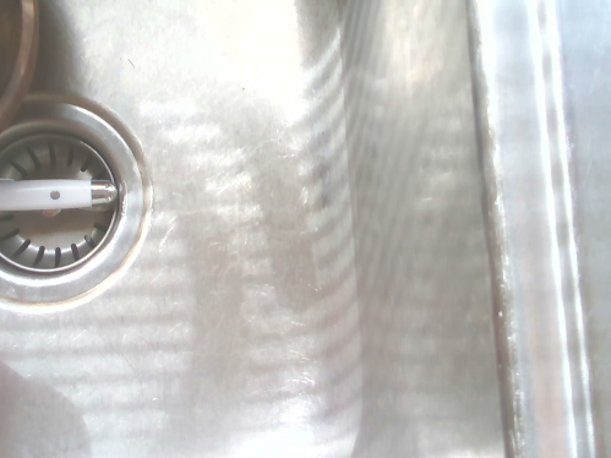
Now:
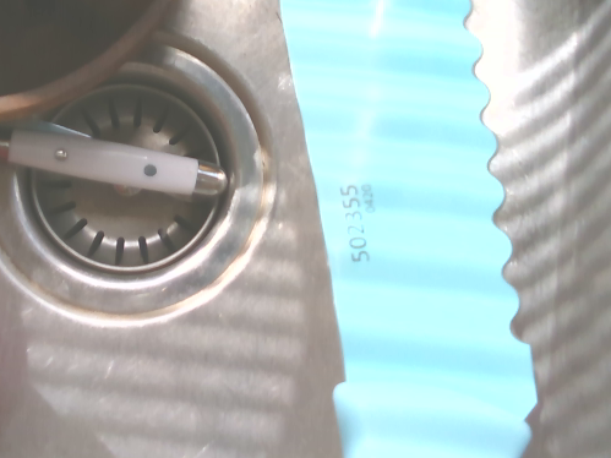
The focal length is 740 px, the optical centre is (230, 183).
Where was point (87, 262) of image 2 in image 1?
[27, 269]
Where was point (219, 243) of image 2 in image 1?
[119, 236]
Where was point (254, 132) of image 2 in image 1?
[129, 151]
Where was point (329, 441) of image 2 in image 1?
[223, 362]
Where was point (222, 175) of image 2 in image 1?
[112, 188]
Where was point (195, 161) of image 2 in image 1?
[88, 181]
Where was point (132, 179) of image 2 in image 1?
[45, 204]
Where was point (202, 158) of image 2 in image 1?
[98, 177]
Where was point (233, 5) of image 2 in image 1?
[95, 61]
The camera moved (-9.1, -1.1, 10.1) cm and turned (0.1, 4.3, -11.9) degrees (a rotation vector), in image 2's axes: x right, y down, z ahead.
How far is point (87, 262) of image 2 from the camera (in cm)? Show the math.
Same point in image 1: (27, 269)
Lens distortion: small
With the camera's turn undone = (27, 269) rotated by (-0.1, -4.3, 11.9) degrees = (-48, 222)
Parallax in x = -48 − 87 = -135 px
Pixels from centre = -48 − 230 = -278 px
Depth = (focal length × move right − pixels from centre × move ahead) / parallax = (740 × (-9.1) − (-278) × 10.1) / (-135) = (-6734 − (-2807.8)) / (-135) = -3926.2 / (-135) = 29.1 cm
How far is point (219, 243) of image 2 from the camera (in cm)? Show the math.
Same point in image 1: (119, 236)
Lens distortion: small
With the camera's turn undone = (119, 236) rotated by (-0.1, -4.3, 11.9) degrees = (53, 208)
Parallax in x = 53 − 219 = -166 px
Pixels from centre = 53 − 230 = -177 px
Depth = (focal length × move right − pixels from centre × move ahead) / parallax = (740 × (-9.1) − (-177) × 10.1) / (-166) = (-6734 − (-1787.7)) / (-166) = -4946.3 / (-166) = 29.8 cm
